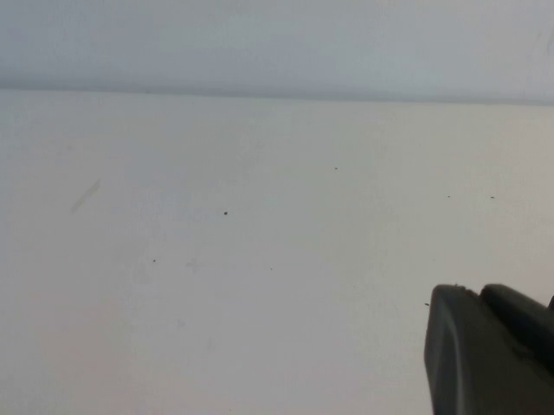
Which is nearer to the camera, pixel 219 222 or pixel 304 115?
pixel 219 222

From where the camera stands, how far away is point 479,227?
47.2 cm

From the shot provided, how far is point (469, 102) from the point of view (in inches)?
28.41

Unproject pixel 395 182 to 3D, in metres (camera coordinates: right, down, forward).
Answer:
(0.126, -0.033, 0.543)

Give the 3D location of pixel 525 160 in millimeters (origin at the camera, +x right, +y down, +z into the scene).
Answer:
(276, -60, 579)

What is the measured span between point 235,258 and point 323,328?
0.347ft

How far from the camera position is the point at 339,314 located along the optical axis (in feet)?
1.255

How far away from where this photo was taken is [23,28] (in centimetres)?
67.8

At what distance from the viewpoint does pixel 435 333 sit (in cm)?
11.3

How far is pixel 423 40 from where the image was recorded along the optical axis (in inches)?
26.55

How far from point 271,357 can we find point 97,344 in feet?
0.398

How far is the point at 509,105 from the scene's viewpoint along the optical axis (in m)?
0.711

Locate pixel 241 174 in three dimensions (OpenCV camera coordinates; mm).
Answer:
(-35, -44, 565)

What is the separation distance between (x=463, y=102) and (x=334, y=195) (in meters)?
0.313

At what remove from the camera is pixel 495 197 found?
0.516m

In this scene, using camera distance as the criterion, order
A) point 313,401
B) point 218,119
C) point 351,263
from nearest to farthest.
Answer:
point 313,401
point 351,263
point 218,119

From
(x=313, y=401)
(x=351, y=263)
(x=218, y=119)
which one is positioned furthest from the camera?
(x=218, y=119)

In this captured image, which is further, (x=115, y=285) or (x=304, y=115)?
(x=304, y=115)

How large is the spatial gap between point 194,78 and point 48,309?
41.7 cm

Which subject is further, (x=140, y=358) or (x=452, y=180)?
(x=452, y=180)

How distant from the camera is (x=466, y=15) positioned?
0.654 m

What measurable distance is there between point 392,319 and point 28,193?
1.261ft

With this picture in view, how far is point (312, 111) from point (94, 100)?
31.1cm
